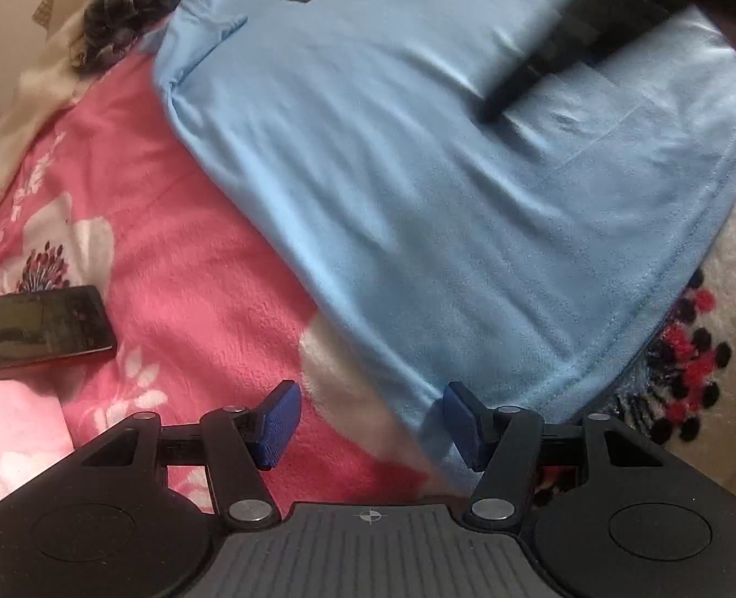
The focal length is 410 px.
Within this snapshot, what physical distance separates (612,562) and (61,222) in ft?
1.29

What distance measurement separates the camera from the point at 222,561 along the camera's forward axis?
5.1 centimetres

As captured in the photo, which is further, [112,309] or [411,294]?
[112,309]

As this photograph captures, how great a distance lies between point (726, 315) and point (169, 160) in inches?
13.27

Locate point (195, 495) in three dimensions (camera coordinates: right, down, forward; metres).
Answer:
(-0.081, 0.092, 0.165)

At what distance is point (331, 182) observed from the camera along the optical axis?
7.74 inches

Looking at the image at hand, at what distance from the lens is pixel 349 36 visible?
239 mm

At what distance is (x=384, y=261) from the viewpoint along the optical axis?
175mm

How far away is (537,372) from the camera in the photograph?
149mm

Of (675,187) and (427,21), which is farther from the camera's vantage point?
(427,21)

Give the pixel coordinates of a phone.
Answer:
[14,331]

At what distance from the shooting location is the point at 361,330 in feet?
0.55

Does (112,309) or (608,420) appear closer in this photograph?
(608,420)

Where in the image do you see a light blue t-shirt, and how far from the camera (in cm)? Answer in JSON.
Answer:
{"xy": [425, 181], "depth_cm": 18.3}

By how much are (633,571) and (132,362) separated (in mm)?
241

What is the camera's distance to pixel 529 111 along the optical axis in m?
0.18

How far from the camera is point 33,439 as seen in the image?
16.0 cm

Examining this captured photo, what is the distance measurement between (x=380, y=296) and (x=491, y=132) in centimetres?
9.7

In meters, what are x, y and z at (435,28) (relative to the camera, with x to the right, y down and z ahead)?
(0.043, -0.172, 0.219)
